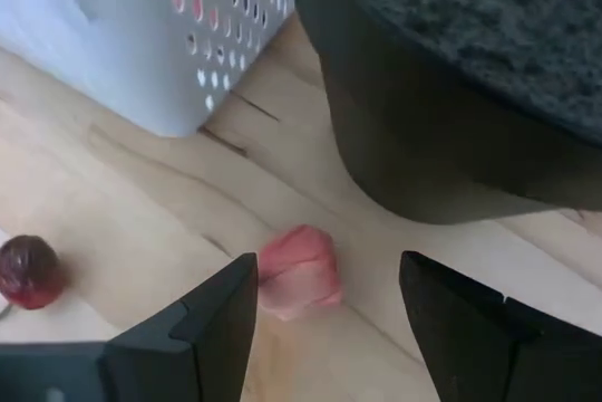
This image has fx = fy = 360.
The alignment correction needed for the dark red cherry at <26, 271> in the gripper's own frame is 97 mm left and 5 mm down.
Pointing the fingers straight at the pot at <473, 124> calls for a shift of 16 mm right and 48 mm up.
